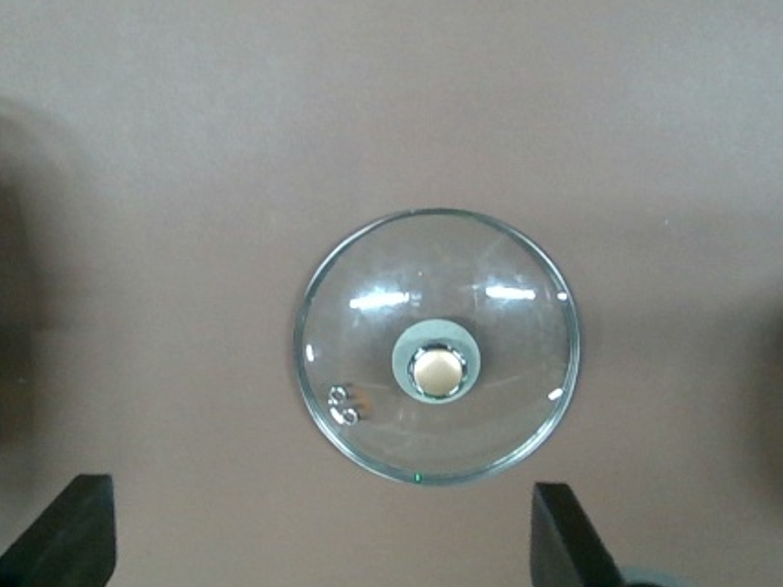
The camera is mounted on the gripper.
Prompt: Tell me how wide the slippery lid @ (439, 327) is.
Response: Close to 23.9 cm.

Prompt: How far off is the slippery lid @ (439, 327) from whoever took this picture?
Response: Roughly 56.9 cm from the viewpoint.

